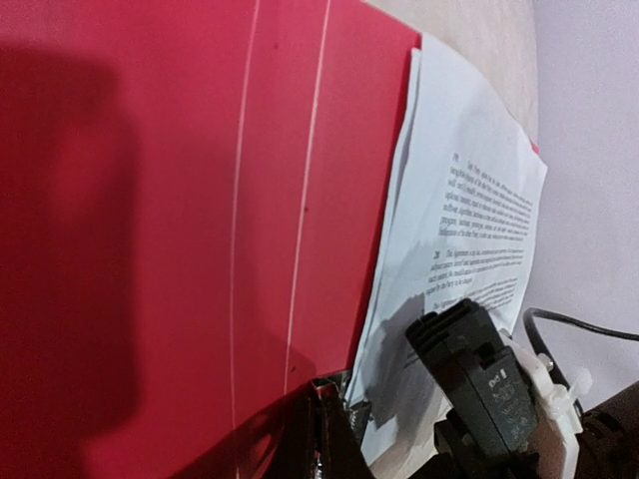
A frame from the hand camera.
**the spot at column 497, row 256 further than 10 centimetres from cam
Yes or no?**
yes

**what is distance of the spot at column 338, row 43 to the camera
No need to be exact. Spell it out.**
seven centimetres

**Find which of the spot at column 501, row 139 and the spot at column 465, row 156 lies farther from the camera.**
the spot at column 501, row 139

